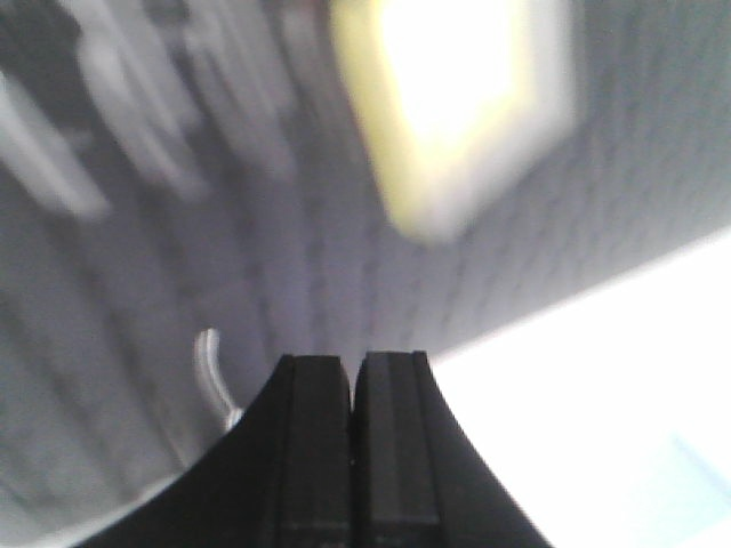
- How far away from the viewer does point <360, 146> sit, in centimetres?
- Approx. 12.3 centimetres
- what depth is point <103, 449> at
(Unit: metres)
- Approx. 0.158 metres
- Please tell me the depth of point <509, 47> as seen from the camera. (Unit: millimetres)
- Approx. 121 millimetres
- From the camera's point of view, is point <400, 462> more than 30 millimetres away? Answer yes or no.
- Yes
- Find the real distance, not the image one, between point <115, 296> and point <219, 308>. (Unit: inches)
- Approx. 1.0 inches
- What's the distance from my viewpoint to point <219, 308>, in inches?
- Approx. 5.5 inches
